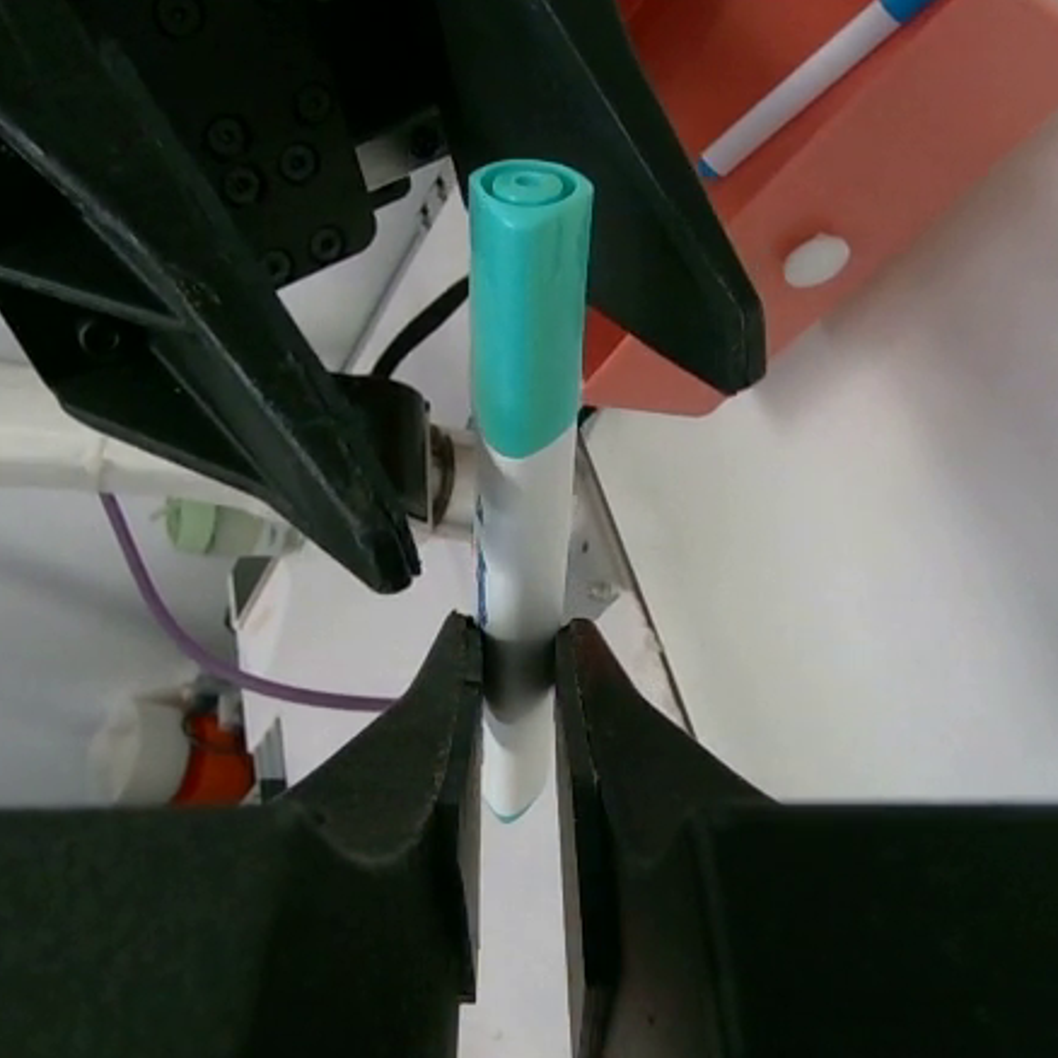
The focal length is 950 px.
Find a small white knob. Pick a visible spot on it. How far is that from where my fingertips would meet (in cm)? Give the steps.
Where the fingertips would meet: pixel (523, 635), depth ≈ 14.9 cm
Small white knob: pixel (817, 262), depth ≈ 30.3 cm
Forward = object depth − fingertip depth = 30.3 − 14.9 = 15.4 cm
Right of the fingertips ≈ 9.1 cm
Down from the fingertips ≈ -9.7 cm
Straight-line distance = √(forward² + right² + down²) = √(15.4² + 9.1² + (-9.7)²) = 20.3 cm
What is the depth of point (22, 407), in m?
0.43
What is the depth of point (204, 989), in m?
0.03
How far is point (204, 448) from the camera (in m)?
0.13
